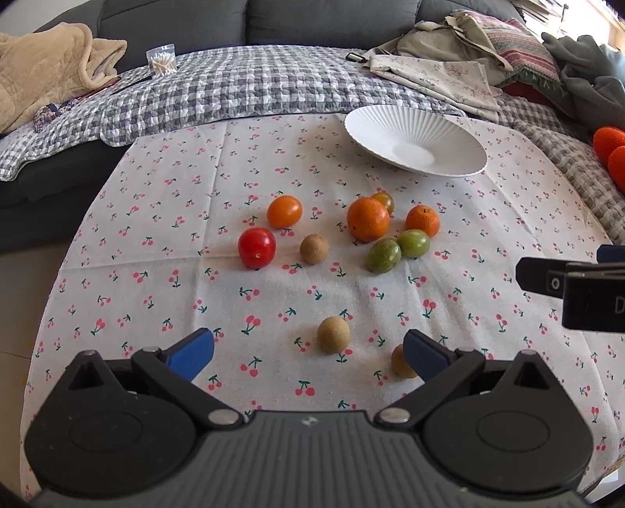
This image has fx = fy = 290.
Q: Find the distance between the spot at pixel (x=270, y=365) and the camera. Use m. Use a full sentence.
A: The distance between the lens and the spot at pixel (x=270, y=365) is 0.211 meters.
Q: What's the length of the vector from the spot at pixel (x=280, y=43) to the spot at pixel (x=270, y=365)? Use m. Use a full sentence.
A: The 3D distance between the spot at pixel (x=280, y=43) and the spot at pixel (x=270, y=365) comes to 0.972 meters.
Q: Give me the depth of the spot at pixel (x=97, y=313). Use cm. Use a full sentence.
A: The spot at pixel (x=97, y=313) is at a depth of 22.9 centimeters.
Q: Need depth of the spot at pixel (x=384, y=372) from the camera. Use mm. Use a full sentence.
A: The z-distance from the camera to the spot at pixel (x=384, y=372) is 205 millimeters.
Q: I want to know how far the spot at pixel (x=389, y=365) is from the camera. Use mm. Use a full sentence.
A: In camera coordinates, the spot at pixel (x=389, y=365) has a depth of 209 millimeters.
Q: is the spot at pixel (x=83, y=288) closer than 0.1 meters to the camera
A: No.
